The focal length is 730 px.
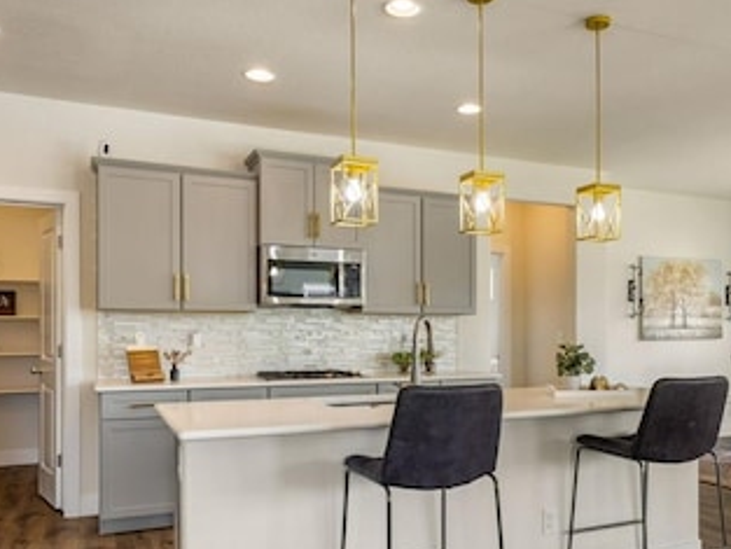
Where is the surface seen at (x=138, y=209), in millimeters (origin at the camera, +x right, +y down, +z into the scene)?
(-1405, -397, 4772)

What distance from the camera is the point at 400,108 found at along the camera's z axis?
4949mm

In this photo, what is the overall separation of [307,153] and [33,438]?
3.80 metres

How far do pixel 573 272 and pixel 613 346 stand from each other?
34.6 inches

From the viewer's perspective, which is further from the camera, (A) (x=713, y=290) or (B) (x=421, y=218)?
(A) (x=713, y=290)

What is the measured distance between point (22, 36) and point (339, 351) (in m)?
2.82

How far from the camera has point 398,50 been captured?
3.93 metres

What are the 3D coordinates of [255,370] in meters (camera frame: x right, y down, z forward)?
(-0.77, 0.70, 5.26)

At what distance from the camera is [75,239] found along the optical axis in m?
4.99

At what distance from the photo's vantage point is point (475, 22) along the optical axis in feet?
11.6

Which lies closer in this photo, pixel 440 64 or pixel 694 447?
pixel 694 447

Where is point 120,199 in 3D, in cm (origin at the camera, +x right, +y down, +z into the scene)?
(-150, -45, 473)

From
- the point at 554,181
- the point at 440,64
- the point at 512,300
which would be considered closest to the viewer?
the point at 440,64

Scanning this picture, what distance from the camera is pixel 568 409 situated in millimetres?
3002

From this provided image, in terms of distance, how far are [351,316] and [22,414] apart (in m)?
3.46

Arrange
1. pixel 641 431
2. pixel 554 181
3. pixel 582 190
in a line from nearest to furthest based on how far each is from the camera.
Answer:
pixel 641 431 < pixel 582 190 < pixel 554 181

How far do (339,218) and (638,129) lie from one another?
3.18 m

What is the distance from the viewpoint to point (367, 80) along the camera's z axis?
441 cm

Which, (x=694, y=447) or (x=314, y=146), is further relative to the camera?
(x=314, y=146)

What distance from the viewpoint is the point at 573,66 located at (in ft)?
13.4

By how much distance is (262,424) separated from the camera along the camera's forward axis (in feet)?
8.60

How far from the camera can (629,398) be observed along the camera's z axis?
11.2 ft

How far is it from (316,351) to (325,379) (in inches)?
22.9
